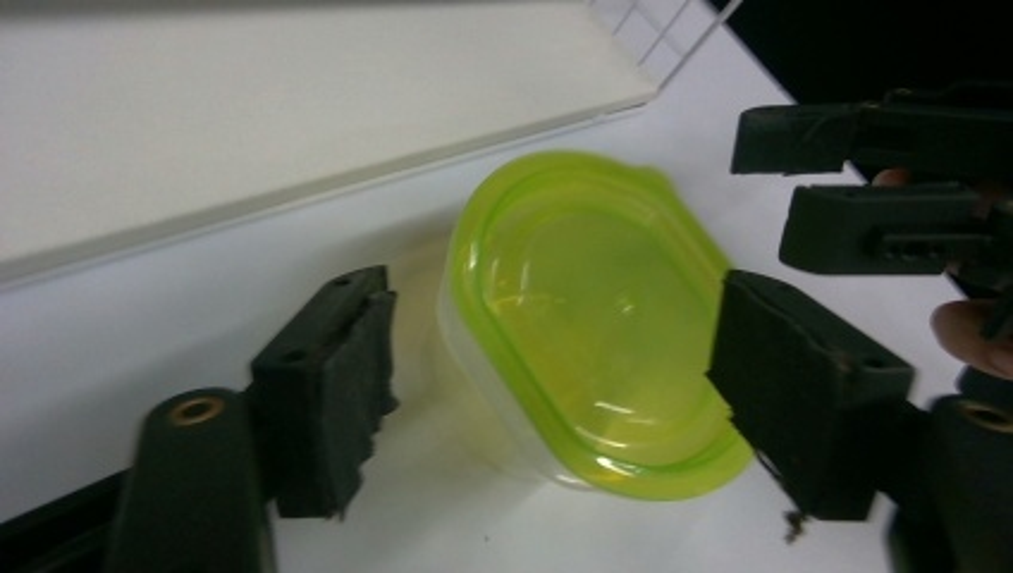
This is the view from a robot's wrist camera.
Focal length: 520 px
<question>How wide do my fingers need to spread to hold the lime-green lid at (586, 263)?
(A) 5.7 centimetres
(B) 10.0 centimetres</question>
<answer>B</answer>
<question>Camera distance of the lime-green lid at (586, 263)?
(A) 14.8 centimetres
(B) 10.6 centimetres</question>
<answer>A</answer>
